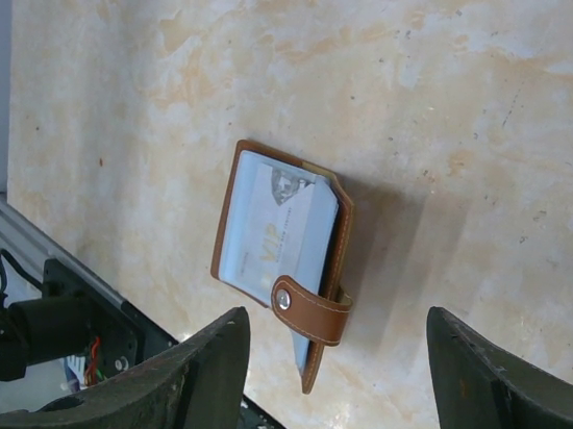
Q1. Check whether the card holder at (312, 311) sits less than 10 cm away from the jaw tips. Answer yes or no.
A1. yes

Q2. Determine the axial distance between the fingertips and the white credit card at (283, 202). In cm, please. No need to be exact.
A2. 13

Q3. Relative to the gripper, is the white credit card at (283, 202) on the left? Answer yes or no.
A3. yes

